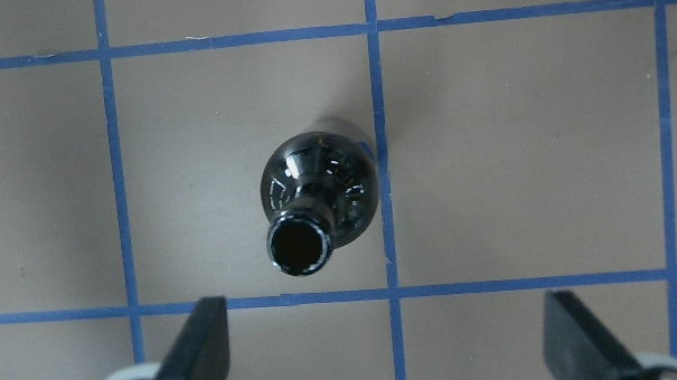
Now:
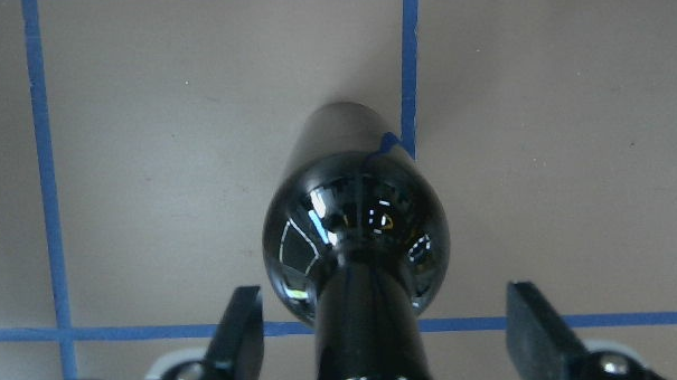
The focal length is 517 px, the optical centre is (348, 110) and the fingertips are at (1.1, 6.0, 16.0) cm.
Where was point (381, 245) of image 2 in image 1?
[329, 181]
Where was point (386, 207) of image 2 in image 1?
[336, 165]
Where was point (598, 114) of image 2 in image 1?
[526, 114]
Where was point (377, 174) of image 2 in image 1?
[333, 146]
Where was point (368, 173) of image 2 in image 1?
[326, 145]
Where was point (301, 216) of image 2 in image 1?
[280, 174]
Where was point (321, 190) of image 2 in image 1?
[293, 155]
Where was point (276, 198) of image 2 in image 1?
[266, 168]
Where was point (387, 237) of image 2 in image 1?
[335, 178]
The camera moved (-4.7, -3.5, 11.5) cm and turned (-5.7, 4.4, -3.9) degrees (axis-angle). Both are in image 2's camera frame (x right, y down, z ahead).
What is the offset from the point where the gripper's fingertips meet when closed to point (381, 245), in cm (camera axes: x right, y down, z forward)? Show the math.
In image 1: (329, 181)
Lens distortion: small
Without the rotation = (329, 181) rotated by (5.7, -4.4, 3.9) degrees = (286, 127)
Shift in y = 127 - 245 = -118 px
Pixels from centre = 127 - 110 = 17 px
Depth = (focal length · move down - pixels from centre · move ahead) / shift = (517 · (-3.5) - 17 · 11.5) / (-118) = (-1809.5 - 195.5) / (-118) = -2005 / (-118) = 17.0 cm
Right of the camera = (x - centre x) · depth / focal length = (381 - 348) · 17.0 / 517 = 1.1 cm
Down from the camera = (y - centre y) · depth / focal length = (245 - 110) · 17.0 / 517 = 4.4 cm
From the fingertips = (right, down, depth) - fingertips = (1.1, 4.4, 17.0) - (1.1, 6.0, 16.0) = (0.0, -1.6, 1.0) cm
Between the fingers? maybe
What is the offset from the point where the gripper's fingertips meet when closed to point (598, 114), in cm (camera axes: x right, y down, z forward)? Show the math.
In image 1: (526, 114)
Lens distortion: small
Without the rotation = (526, 114) rotated by (5.7, -4.4, 3.9) degrees = (484, 74)
Shift in x = 484 - 598 = -114 px
Pixels from centre = 484 - 348 = 136 px
Depth = (focal length · move right - pixels from centre · move ahead) / shift = (517 · (-4.7) - 136 · 11.5) / (-114) = (-2429.9 - 1564) / (-114) = -3993.9 / (-114) = 35.0 cm
Right of the camera = (x - centre x) · depth / focal length = (598 - 348) · 35.0 / 517 = 16.9 cm
Down from the camera = (y - centre y) · depth / focal length = (114 - 110) · 35.0 / 517 = 0.3 cm
From the fingertips = (right, down, depth) - fingertips = (16.9, 0.3, 35.0) - (1.1, 6.0, 16.0) = (15.8, -5.7, 19.0) cm
Between the fingers? no
